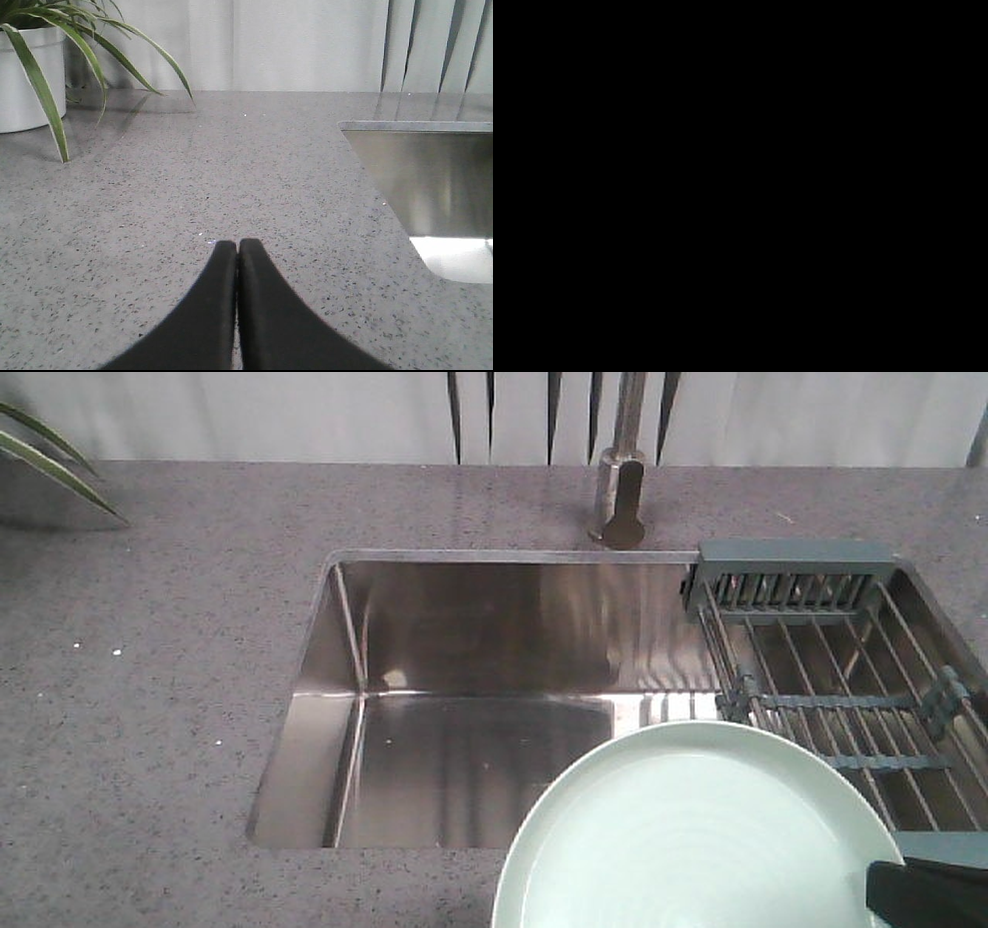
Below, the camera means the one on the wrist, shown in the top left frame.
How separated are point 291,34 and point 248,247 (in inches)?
25.44

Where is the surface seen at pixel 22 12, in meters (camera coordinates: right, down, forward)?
(-0.261, -0.202, 0.438)

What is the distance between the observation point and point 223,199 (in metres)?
0.360

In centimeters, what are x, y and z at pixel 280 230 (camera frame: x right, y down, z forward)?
(2.8, 3.7, 31.7)

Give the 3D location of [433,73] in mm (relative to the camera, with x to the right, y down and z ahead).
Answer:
(342, -205, 713)

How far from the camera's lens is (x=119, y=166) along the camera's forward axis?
419 millimetres

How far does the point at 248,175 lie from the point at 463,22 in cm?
53.0

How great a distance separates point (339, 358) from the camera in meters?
0.067

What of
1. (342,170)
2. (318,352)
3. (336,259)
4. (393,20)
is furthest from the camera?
(393,20)

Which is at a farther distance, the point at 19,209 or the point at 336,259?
the point at 19,209

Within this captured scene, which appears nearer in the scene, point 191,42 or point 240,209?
point 240,209

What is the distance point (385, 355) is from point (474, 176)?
0.481 meters

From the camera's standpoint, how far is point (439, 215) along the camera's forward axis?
0.591 metres

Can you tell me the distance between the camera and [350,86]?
725 mm

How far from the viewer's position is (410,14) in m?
0.665

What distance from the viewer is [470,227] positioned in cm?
61.0

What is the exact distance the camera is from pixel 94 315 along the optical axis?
0.763ft

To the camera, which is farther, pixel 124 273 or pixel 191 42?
pixel 191 42

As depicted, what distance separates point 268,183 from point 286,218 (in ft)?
0.216

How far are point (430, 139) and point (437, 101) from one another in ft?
0.403

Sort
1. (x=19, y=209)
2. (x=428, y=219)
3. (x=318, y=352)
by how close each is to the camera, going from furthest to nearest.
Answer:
(x=428, y=219) > (x=19, y=209) > (x=318, y=352)

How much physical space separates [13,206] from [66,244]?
0.297 feet

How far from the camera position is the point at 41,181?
384mm
